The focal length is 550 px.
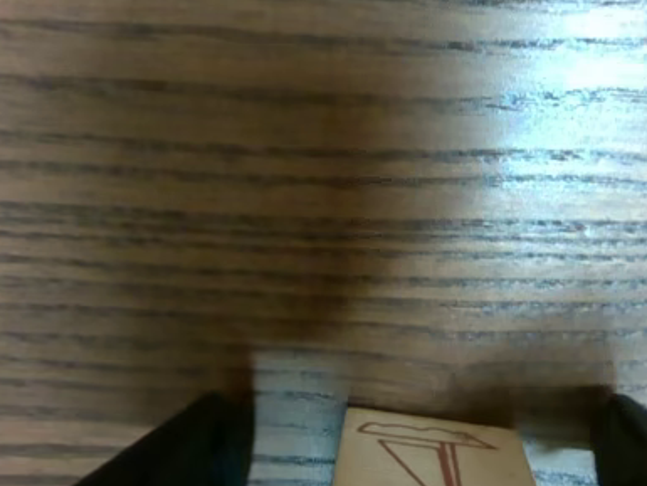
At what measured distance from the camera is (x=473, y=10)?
8.0 cm

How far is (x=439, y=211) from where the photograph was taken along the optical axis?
0.288 ft

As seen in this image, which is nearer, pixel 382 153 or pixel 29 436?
pixel 382 153

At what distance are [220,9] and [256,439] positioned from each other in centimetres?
7.4

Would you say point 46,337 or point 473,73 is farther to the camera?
point 46,337

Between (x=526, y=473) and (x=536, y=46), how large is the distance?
0.067 m

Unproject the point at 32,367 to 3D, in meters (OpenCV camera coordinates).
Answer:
(-0.051, 0.022, 0.105)

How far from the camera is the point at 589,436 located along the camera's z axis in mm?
93

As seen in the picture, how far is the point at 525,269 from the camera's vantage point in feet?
0.288

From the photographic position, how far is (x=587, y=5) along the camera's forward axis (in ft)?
0.254

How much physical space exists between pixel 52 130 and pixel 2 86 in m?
0.010

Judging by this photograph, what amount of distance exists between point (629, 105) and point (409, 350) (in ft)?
0.178

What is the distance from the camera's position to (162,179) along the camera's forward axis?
3.70 inches

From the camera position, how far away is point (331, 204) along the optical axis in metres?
0.090

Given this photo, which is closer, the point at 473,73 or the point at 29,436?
the point at 473,73

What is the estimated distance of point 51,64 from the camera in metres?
0.092

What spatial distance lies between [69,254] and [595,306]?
0.090 meters

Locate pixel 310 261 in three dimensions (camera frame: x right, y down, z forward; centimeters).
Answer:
(-0.2, 0.3, 9.3)

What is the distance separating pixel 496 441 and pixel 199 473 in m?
0.048

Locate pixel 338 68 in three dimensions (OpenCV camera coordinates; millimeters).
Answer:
(3, -27, 85)

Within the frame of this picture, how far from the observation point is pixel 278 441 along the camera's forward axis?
102mm
